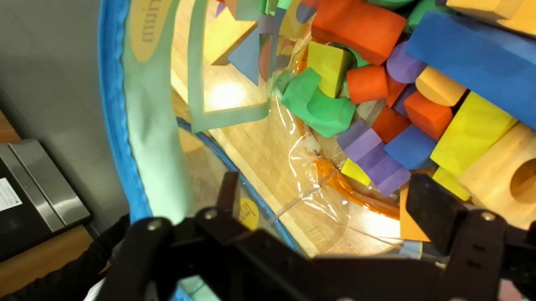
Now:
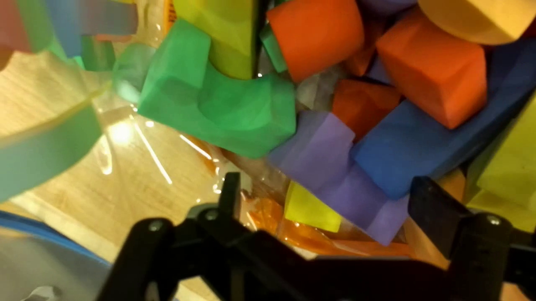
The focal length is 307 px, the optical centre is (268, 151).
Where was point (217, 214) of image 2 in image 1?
on the gripper
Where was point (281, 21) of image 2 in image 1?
[350, 77]
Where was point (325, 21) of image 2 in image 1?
[370, 82]
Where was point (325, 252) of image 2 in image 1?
[350, 197]
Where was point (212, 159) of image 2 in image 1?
[305, 131]
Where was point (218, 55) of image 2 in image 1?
[322, 85]
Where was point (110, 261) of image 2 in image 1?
[241, 173]
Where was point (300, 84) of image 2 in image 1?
[360, 105]
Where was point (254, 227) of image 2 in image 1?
[318, 173]
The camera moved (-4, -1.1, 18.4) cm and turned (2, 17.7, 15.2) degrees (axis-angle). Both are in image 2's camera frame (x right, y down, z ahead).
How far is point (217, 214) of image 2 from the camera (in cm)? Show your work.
Same point in image 1: it moves with the camera, so can't triangulate
Depth by eye ≈ 11.4 cm
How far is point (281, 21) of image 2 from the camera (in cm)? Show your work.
Same point in image 1: (350, 77)
Lens distortion: small
With the camera's turn undone = (350, 77) rotated by (-2, -17.7, -15.2) degrees = (234, 84)
Shift in y = 84 - 21 = 63 px
Pixels from centre = 84 - 151 = -67 px
Depth = (focal length · move down - pixels from centre · move ahead) / shift = (307 · (-1.1) - (-67) · 18.4) / 63 = (-337.7 - (-1232.8)) / 63 = 895.1 / 63 = 14.2 cm
